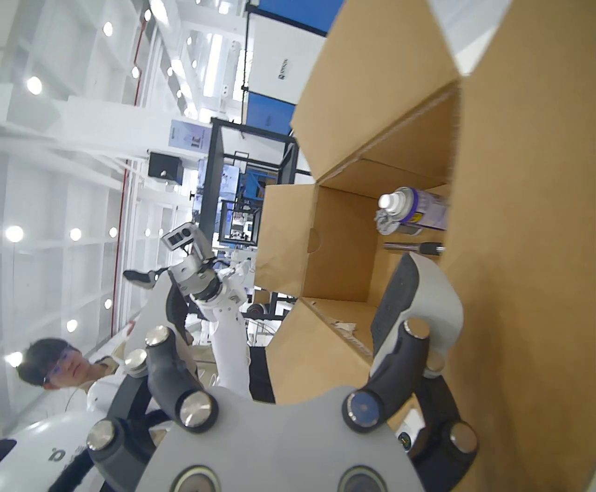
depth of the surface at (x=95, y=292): 428.5cm
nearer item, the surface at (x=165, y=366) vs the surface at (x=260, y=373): the surface at (x=165, y=366)
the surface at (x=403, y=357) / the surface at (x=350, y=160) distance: 29.5cm
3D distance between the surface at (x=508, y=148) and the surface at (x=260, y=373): 115.5cm
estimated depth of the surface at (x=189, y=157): 358.2cm
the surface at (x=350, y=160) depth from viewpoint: 31.1cm
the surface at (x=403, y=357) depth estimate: 6.8cm
